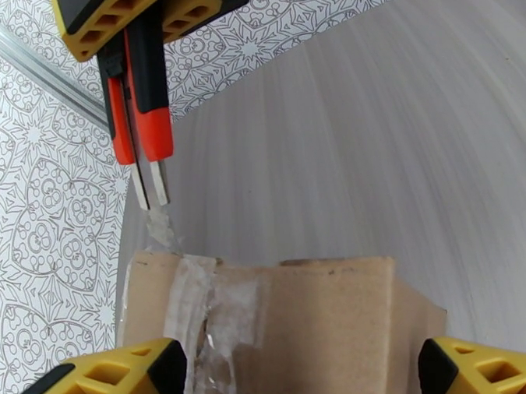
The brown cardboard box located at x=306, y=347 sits 0.6 centimetres from the gripper's fingertips.
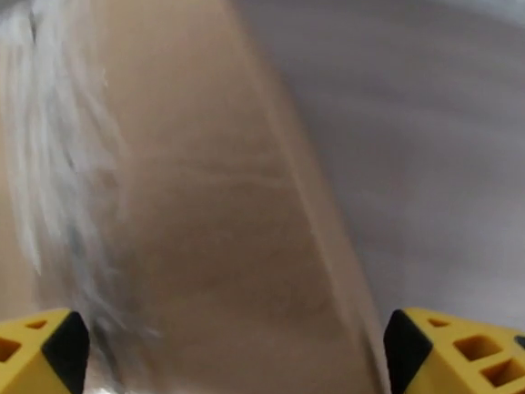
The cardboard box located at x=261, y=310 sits 1.5 centimetres from the gripper's fingertips.
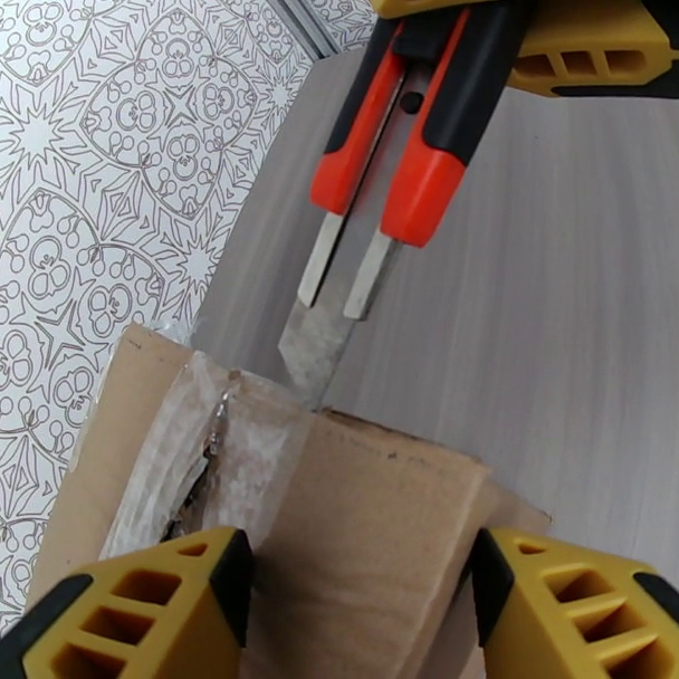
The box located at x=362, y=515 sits 1.5 centimetres from the gripper's fingertips.
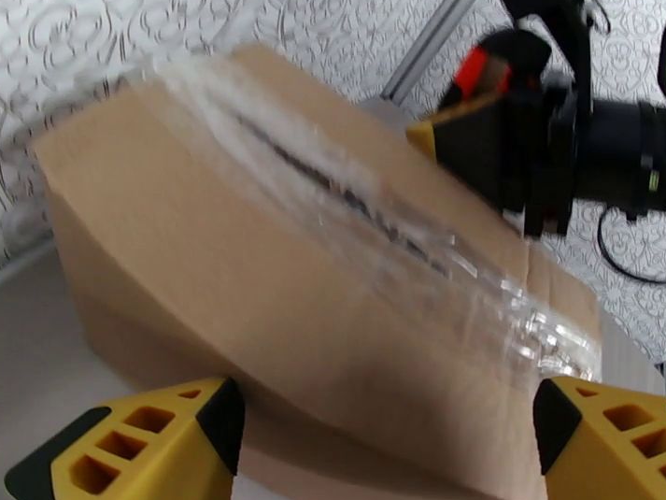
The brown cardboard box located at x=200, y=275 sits 5.9 centimetres from the gripper's fingertips.
